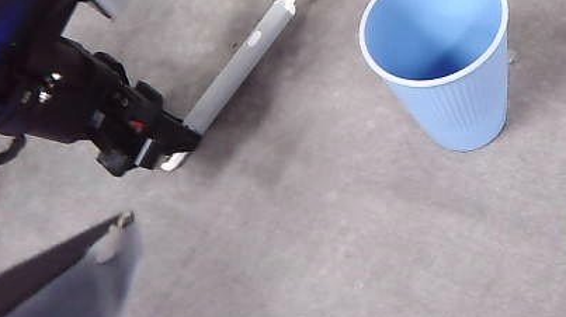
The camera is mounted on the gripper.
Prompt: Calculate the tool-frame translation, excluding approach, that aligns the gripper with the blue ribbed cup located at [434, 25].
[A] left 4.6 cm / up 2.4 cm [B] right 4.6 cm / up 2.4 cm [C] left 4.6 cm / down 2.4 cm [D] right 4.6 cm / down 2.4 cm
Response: [D] right 4.6 cm / down 2.4 cm

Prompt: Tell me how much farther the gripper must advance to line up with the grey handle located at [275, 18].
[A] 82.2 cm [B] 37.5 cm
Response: [B] 37.5 cm

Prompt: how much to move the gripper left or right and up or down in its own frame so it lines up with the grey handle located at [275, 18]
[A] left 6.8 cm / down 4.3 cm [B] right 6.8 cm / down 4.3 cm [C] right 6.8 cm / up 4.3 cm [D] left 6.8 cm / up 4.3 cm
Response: [A] left 6.8 cm / down 4.3 cm

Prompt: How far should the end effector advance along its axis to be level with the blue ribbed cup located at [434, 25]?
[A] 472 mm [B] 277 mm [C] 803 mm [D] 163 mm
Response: [B] 277 mm

